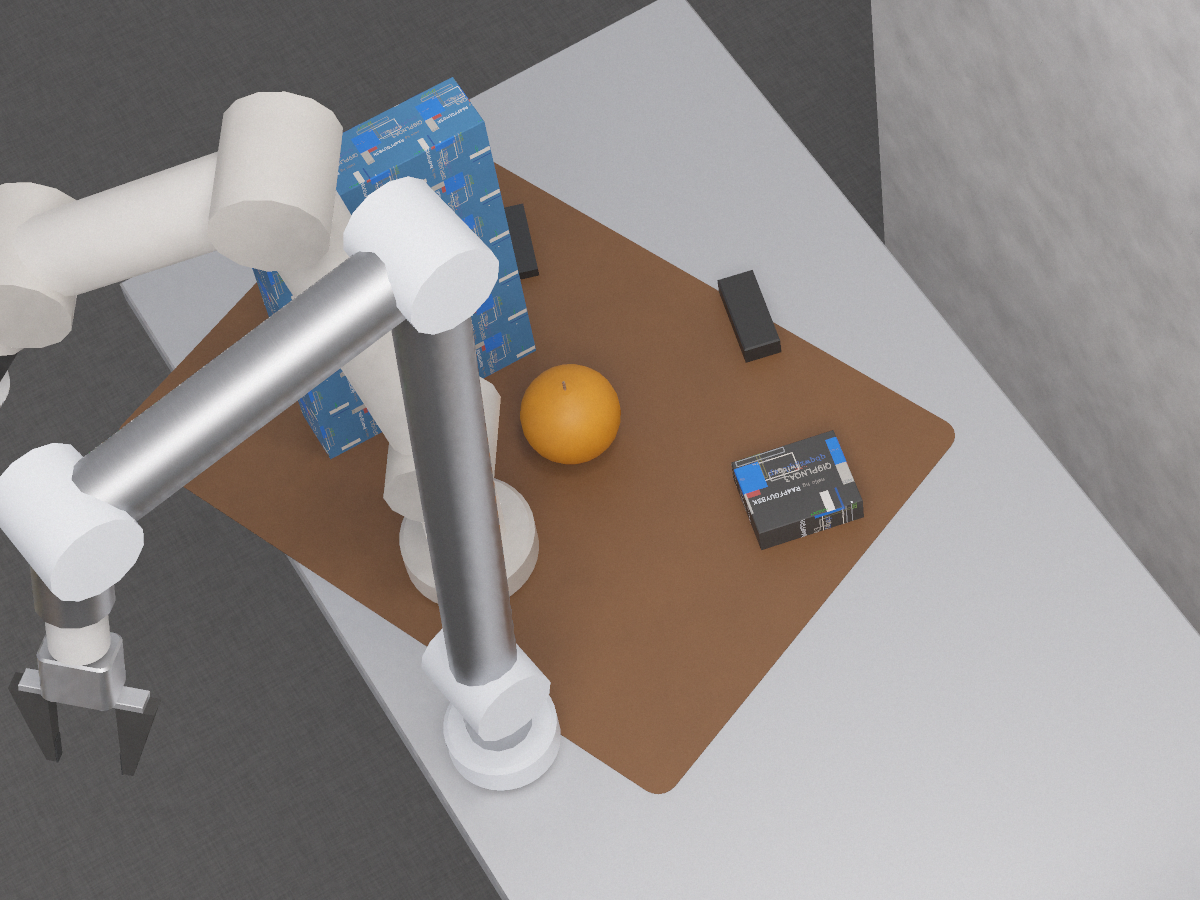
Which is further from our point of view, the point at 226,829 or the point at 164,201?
the point at 226,829

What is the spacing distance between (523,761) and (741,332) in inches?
17.09

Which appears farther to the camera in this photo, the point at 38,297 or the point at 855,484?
the point at 855,484

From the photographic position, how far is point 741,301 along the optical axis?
272.9 cm

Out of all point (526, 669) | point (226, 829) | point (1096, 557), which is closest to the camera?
point (526, 669)

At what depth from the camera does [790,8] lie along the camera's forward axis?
4056 mm

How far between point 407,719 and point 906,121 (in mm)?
953

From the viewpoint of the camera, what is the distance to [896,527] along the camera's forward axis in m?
2.62

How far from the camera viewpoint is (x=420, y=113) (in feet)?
8.17

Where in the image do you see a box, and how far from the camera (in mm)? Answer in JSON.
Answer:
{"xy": [797, 490], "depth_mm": 2617}

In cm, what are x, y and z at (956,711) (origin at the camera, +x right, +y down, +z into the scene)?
(27.8, 20.4, 253.1)

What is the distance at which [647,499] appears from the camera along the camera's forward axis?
8.731 feet

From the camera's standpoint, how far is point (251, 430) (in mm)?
2025

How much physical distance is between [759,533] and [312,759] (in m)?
1.10

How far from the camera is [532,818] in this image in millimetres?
2522

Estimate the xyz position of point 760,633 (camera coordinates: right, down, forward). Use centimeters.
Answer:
(12.8, 14.6, 258.4)

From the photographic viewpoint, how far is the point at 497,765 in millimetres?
2509

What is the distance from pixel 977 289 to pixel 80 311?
120.2 cm
